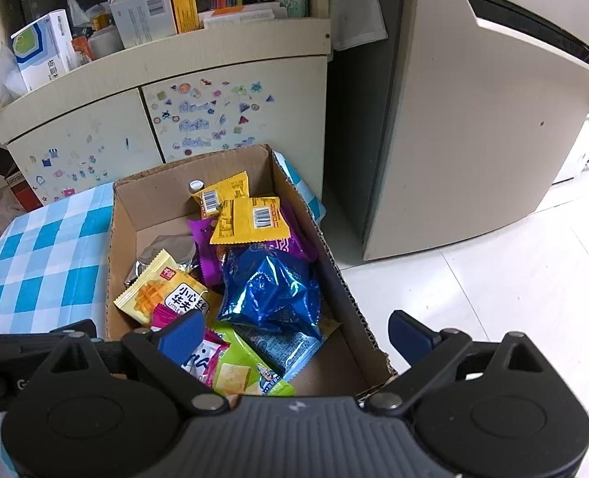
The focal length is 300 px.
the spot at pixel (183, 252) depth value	11.1 in.
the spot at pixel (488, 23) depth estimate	10.3 in.
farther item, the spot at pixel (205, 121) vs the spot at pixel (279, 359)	The spot at pixel (205, 121).
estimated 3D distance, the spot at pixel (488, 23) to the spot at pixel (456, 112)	6.0 in.
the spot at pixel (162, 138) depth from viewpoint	16.0 in.
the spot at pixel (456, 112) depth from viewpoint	14.7 in.
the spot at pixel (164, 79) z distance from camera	13.4 in.
